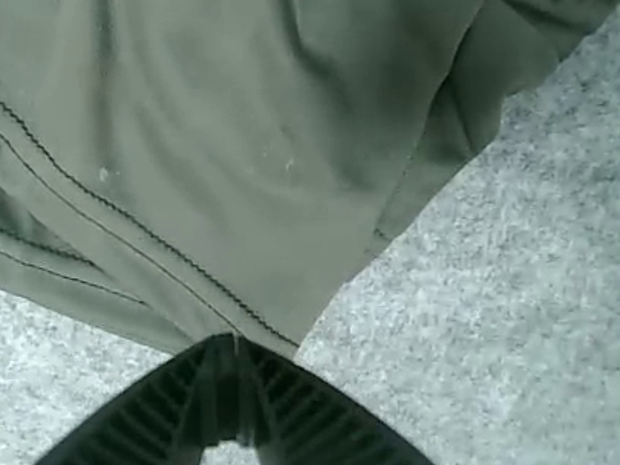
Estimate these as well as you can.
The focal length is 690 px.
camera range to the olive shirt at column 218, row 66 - 17.9 centimetres
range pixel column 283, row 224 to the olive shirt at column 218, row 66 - 4.7 centimetres
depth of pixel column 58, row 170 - 18.7 centimetres
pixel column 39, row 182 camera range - 18.8 centimetres
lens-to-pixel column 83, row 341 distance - 21.2 centimetres
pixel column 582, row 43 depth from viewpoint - 18.9 centimetres
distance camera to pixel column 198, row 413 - 11.3 centimetres
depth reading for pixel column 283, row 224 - 19.5 centimetres
